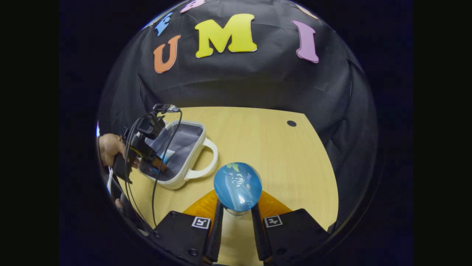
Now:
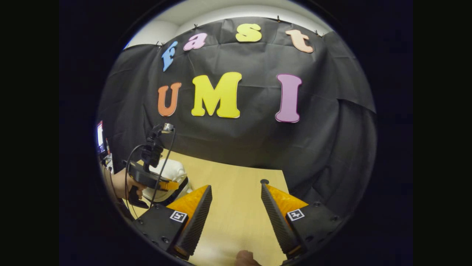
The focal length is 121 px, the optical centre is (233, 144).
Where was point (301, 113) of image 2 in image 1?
[320, 56]
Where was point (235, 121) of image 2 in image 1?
[252, 55]
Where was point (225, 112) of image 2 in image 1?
[239, 47]
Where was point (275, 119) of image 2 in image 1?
[296, 55]
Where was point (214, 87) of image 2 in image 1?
[222, 26]
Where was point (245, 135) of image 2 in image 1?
[264, 71]
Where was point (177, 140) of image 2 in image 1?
[180, 91]
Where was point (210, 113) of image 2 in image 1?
[220, 51]
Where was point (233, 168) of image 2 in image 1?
[252, 110]
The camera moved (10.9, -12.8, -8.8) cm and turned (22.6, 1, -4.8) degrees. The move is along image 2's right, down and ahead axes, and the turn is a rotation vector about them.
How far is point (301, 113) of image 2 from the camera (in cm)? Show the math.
Match in image 1: (320, 56)
Lens distortion: too large to triangulate
Depth ~ 63.9 cm
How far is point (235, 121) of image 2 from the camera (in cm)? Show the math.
Match in image 1: (252, 55)
Lens distortion: too large to triangulate
Depth ~ 73.7 cm
